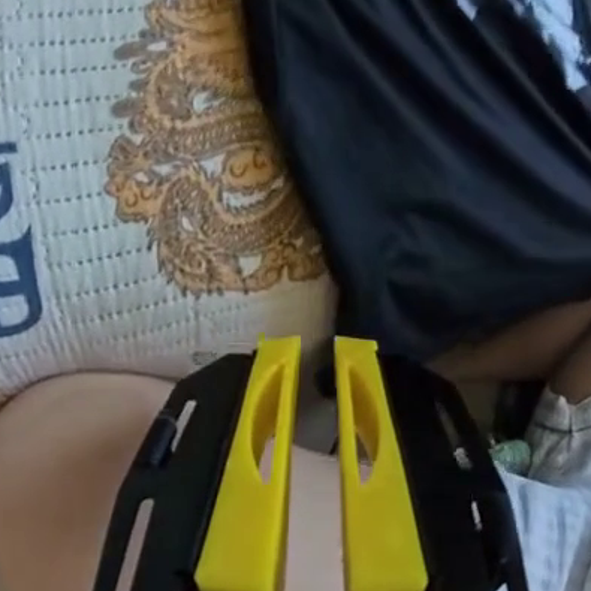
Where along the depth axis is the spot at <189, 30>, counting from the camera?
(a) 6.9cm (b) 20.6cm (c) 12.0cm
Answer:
b
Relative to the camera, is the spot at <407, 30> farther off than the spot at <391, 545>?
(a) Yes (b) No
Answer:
a
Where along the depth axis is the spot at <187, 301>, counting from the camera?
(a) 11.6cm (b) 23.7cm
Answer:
b
